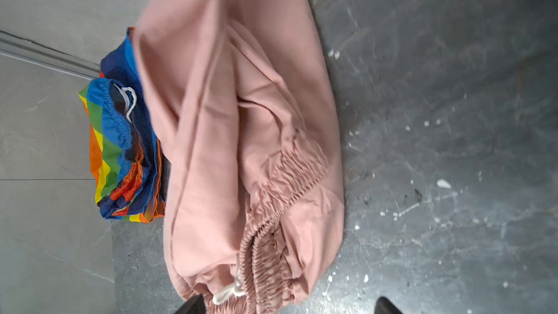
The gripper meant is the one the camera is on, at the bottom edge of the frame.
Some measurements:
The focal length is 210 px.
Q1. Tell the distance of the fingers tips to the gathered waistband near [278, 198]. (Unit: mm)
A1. 90 mm.

